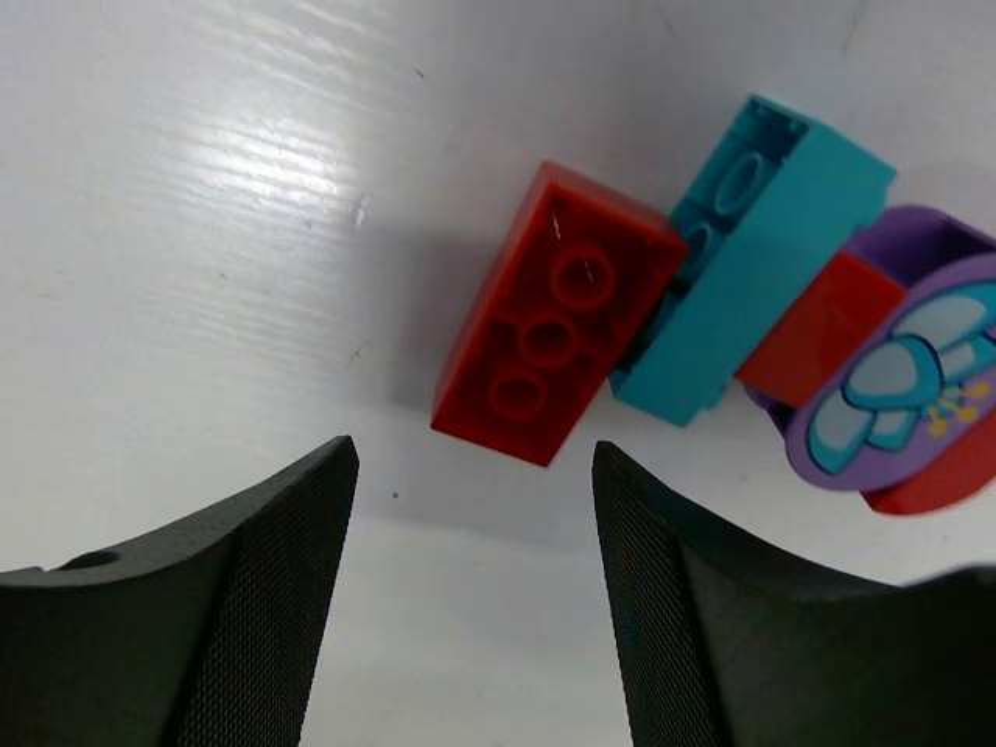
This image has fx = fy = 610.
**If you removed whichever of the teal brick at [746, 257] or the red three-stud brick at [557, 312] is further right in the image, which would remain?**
The red three-stud brick.

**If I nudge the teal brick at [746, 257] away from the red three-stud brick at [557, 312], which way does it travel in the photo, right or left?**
Right.

